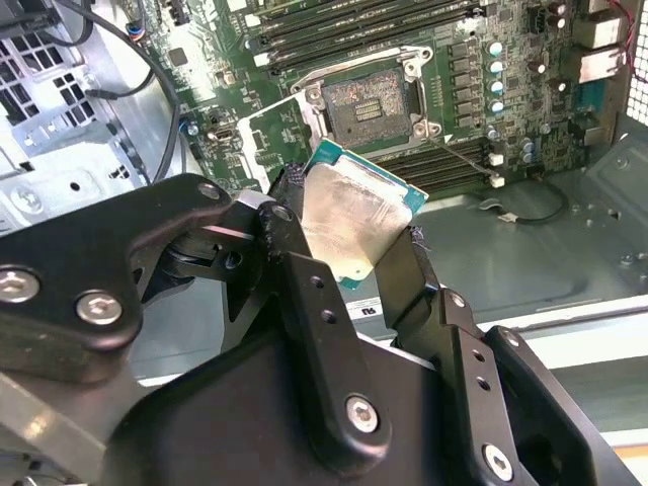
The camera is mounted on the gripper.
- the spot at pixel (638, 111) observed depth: 24.9 cm
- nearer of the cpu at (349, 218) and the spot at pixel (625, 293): The cpu at (349, 218)
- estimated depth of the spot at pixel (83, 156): 23.9 cm
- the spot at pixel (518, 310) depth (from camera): 23.6 cm
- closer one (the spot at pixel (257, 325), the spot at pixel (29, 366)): The spot at pixel (29, 366)
